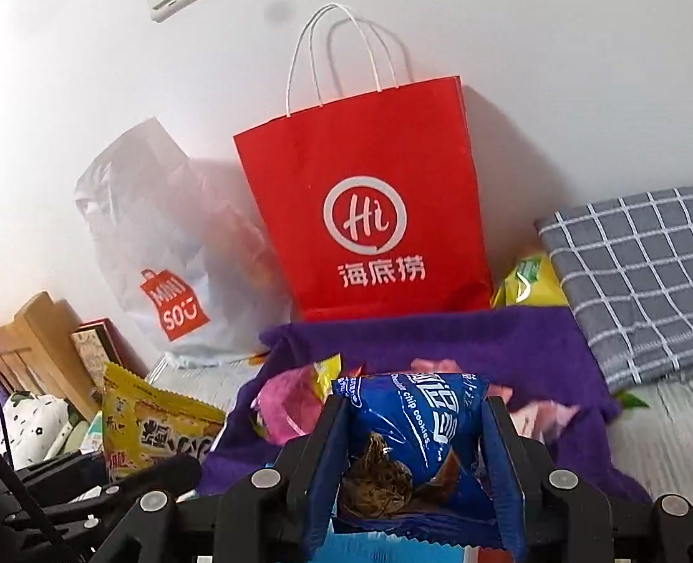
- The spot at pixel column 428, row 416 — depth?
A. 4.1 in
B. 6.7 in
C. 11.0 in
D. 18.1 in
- A. 4.1 in
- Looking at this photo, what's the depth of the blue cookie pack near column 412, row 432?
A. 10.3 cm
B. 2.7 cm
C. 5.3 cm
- A. 10.3 cm
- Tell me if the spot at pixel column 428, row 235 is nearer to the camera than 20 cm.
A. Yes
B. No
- B. No
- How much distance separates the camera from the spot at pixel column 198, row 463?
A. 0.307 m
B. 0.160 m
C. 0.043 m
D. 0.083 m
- B. 0.160 m
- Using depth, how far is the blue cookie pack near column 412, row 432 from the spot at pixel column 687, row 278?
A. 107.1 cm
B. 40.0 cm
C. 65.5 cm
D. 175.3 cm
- B. 40.0 cm
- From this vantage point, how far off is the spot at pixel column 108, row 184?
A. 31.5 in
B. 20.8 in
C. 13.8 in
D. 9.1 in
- C. 13.8 in
